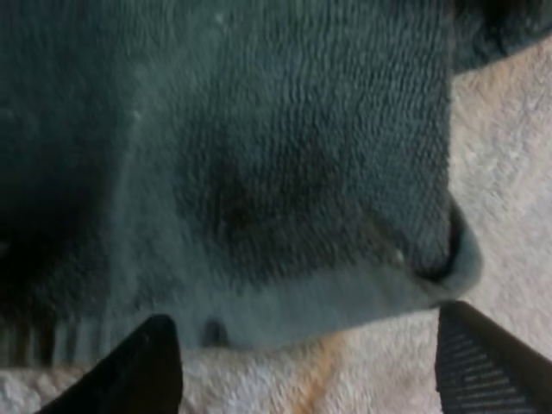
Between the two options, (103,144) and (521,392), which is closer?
(521,392)

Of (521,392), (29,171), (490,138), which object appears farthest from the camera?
(490,138)

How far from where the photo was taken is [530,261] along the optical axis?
196 mm

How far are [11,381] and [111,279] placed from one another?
0.041 metres

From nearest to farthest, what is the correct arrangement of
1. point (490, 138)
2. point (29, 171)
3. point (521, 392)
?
point (521, 392)
point (29, 171)
point (490, 138)

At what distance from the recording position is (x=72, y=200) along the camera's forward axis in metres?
0.129

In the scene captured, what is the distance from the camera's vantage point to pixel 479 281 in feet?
0.614

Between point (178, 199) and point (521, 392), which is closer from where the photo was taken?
point (521, 392)

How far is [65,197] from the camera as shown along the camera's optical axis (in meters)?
0.128

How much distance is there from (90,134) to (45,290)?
0.128ft

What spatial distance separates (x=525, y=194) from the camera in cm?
20.1

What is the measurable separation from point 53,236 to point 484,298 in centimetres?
14.2

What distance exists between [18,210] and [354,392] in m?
0.112

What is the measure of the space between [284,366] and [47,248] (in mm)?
78

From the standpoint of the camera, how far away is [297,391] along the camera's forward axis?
0.536ft

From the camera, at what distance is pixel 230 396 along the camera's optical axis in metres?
0.157

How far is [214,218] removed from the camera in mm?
131

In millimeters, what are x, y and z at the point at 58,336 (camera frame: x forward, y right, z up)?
(125, -54, -28)

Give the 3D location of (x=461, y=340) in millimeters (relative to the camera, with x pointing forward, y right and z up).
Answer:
(91, 30, -21)

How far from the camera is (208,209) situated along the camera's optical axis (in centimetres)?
13.1

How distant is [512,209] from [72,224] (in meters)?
0.153

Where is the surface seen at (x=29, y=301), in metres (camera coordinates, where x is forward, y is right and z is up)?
(0.124, -0.060, -0.020)

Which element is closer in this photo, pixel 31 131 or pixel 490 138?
pixel 31 131
